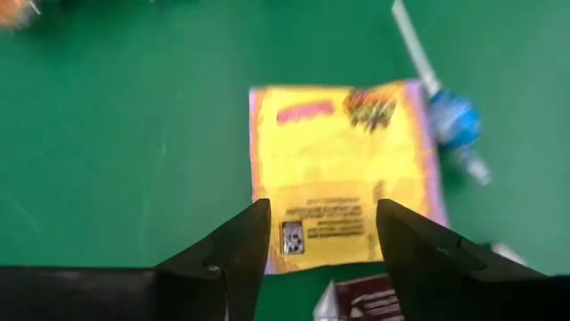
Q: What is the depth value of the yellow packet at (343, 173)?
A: 122 mm
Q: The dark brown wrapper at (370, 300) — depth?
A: 110 mm
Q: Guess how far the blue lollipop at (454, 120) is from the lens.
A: 122 mm
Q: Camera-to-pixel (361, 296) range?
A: 111 mm
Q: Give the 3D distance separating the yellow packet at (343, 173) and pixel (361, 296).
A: 49 mm
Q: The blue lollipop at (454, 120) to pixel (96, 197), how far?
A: 158 mm
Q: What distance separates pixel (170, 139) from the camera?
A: 133 mm
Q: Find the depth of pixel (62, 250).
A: 119 mm
